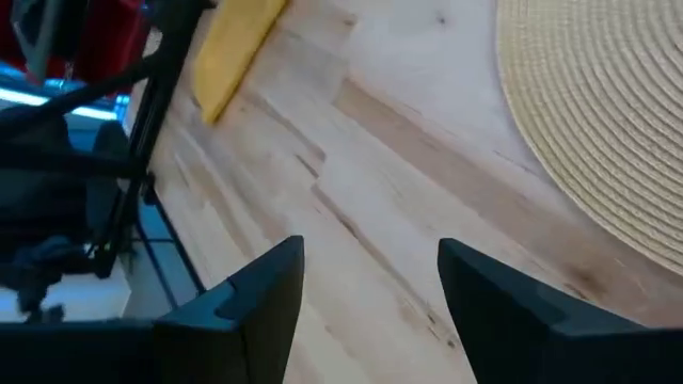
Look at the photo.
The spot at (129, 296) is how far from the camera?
263 cm.
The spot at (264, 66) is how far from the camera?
44 cm.
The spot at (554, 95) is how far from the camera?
23 cm.
